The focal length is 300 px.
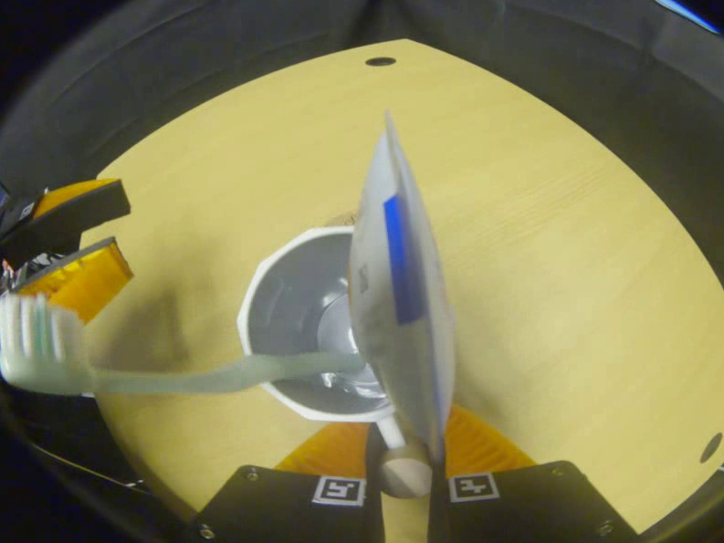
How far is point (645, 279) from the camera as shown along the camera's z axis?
0.176m

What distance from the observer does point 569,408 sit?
155 millimetres

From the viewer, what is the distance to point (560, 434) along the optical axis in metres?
0.148

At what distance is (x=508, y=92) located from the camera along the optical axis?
314mm

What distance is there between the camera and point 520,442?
0.155 meters

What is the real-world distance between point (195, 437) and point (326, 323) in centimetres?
20.3

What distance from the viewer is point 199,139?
0.355 meters

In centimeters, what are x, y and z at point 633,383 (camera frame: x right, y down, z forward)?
(22.1, 10.8, 14.4)

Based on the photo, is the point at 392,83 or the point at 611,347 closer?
the point at 611,347

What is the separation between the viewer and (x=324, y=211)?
25.8 cm

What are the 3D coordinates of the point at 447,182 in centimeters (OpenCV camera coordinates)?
(8.0, -9.7, 25.8)

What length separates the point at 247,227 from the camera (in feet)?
0.869

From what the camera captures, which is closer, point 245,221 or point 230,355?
point 230,355

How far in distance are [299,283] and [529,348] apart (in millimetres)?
168

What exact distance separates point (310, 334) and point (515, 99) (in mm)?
429

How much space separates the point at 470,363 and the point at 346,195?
19.4cm

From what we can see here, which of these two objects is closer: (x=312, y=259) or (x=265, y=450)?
(x=312, y=259)

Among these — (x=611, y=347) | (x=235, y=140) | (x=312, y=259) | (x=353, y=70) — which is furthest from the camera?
(x=353, y=70)

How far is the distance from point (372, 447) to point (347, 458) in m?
0.014

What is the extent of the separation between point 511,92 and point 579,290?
35.0cm

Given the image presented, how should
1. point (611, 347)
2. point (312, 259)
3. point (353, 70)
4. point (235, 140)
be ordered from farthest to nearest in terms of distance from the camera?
1. point (353, 70)
2. point (235, 140)
3. point (611, 347)
4. point (312, 259)

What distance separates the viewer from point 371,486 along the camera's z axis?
6.6cm

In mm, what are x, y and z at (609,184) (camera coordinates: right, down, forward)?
(272, -115, 225)
